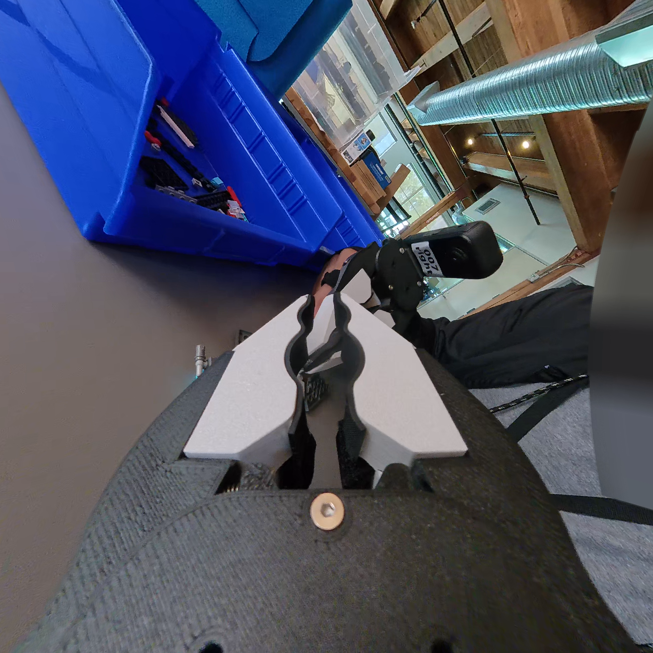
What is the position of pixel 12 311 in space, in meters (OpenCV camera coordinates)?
(-0.130, -0.006, 0.113)

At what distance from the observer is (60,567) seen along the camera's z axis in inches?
3.42

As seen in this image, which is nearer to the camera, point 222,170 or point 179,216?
point 179,216

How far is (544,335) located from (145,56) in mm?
463

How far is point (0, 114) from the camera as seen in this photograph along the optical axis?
0.16 meters

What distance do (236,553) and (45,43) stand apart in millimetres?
246

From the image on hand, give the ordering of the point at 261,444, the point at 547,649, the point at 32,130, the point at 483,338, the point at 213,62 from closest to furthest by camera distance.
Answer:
the point at 547,649 < the point at 261,444 < the point at 32,130 < the point at 213,62 < the point at 483,338

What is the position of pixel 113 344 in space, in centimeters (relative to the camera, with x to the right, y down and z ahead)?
(-10.7, 0.9, 13.8)

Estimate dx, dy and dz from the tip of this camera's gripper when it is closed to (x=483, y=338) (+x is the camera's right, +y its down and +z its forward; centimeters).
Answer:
(24.1, 3.5, 27.0)

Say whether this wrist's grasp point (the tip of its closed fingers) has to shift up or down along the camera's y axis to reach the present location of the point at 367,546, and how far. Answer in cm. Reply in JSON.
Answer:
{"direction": "down", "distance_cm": 5.3}

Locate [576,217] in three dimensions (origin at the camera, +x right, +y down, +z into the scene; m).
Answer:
(3.210, -1.396, 3.521)

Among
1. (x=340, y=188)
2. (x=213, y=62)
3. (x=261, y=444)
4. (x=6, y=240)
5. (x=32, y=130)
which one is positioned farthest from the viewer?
(x=340, y=188)

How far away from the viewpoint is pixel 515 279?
4.36 meters

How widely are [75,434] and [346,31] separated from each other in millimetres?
1833

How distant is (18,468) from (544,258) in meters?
5.48

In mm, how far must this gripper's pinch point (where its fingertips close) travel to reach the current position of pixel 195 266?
130

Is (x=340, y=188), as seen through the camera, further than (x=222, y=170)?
Yes

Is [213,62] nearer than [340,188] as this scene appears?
Yes

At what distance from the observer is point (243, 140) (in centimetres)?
32.6

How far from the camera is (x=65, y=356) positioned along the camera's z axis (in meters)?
0.12

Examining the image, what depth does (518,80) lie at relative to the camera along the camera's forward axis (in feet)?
8.17

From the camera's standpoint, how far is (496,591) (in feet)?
0.14

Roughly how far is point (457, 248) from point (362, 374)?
184 mm

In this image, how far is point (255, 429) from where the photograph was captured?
69mm

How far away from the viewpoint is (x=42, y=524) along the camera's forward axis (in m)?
0.09

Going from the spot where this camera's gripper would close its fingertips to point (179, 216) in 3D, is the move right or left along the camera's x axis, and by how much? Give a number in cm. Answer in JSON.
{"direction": "left", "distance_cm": 8.4}

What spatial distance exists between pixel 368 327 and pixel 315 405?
6.10 inches
